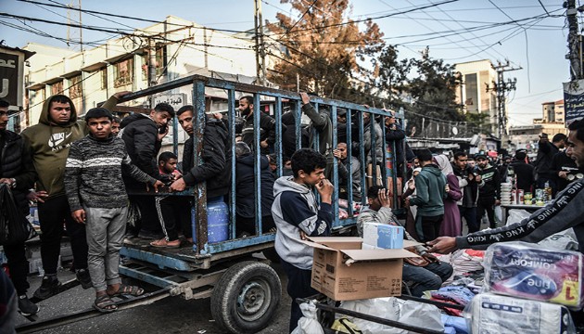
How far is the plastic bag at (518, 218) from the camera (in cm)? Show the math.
Opposite edges: (506, 221), (531, 214)
Real size ~ 33.2 cm
Size in pixels = sqrt((531 - 506)**2 + (221 - 214)**2) = 26 px
Focal length ~ 370 px
Distance = focal length * real size / size in pixels = 370 * 33.2 / 26 = 472.5 cm
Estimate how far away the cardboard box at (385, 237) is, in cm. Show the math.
Opposite edges: (362, 235), (403, 235)
Real size ~ 26.9 cm
Size in pixels = 403 - 362 = 41 px
Distance = focal length * real size / size in pixels = 370 * 26.9 / 41 = 242.8 cm
